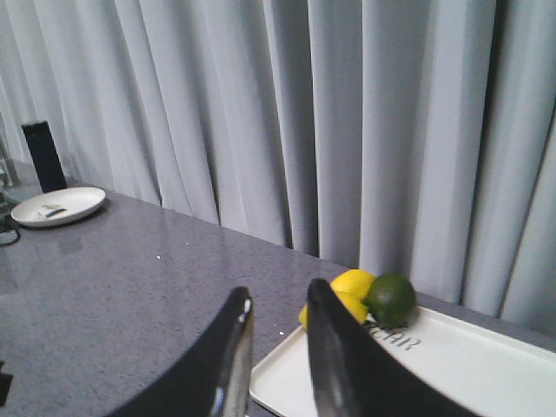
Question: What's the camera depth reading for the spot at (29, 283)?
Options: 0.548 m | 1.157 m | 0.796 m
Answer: 0.796 m

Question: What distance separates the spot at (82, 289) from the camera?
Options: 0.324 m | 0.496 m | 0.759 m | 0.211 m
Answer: 0.759 m

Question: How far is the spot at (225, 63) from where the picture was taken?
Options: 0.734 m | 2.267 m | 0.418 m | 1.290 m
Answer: 0.734 m

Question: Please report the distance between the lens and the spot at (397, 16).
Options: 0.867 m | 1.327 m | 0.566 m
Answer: 0.566 m

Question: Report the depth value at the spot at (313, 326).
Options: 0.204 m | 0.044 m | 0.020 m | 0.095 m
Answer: 0.095 m

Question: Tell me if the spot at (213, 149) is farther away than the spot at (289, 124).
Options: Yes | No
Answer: Yes

